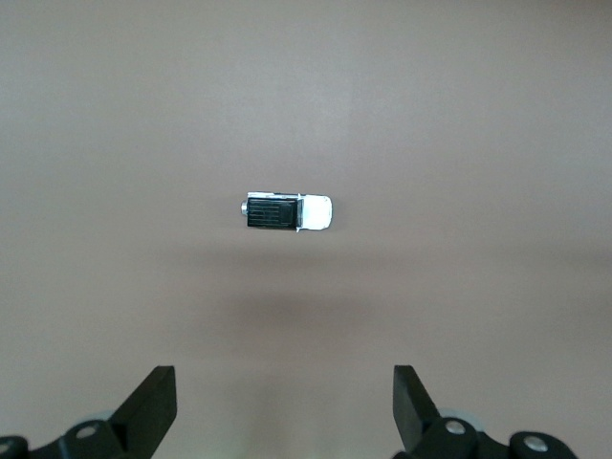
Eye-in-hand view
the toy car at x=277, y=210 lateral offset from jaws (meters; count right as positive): -0.035
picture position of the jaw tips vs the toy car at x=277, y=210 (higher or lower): lower
